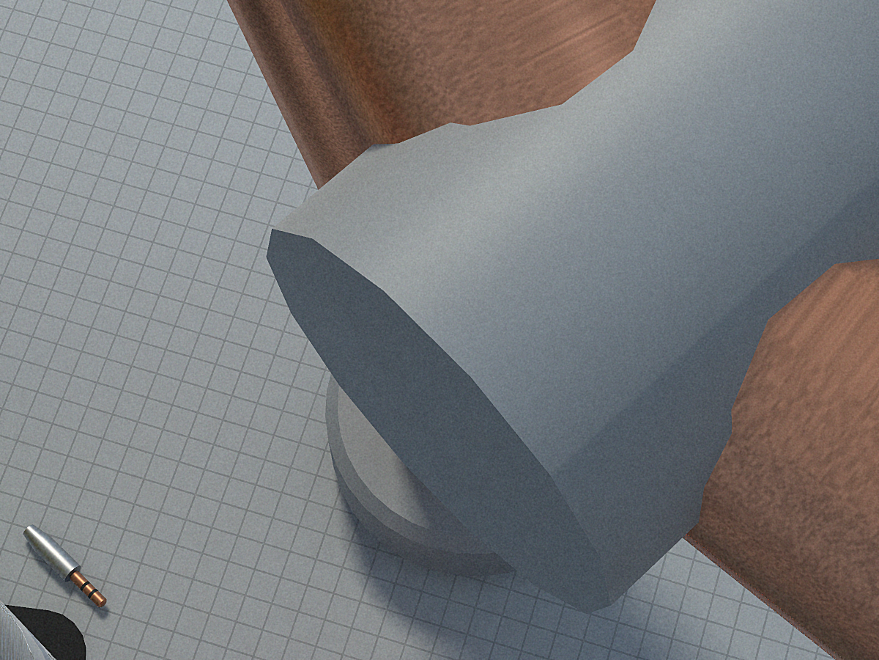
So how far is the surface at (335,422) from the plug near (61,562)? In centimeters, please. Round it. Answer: 10 cm or so.
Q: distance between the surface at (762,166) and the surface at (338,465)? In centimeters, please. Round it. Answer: Estimated: 35 cm.
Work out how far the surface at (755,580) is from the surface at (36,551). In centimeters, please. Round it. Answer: Best guess: 38 cm.
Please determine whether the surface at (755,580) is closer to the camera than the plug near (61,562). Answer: Yep
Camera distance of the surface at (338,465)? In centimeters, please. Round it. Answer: That's 58 cm.
